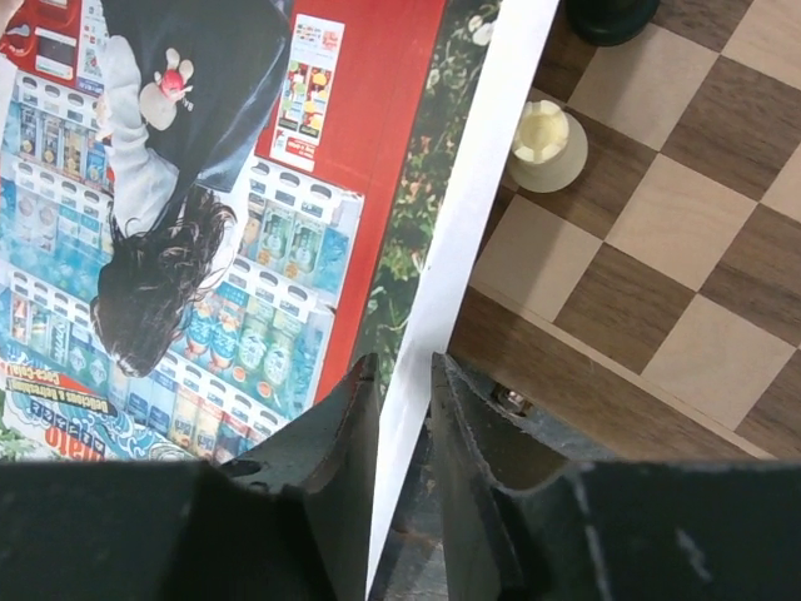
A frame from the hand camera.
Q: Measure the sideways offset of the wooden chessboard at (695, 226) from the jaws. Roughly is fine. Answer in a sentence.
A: The left/right displacement of the wooden chessboard at (695, 226) relative to the tool tip is 3 in to the right.
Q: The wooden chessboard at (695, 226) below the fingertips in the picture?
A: No.
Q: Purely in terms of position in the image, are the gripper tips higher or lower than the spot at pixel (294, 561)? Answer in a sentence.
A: In the image, the gripper tips appear higher than the spot at pixel (294, 561).
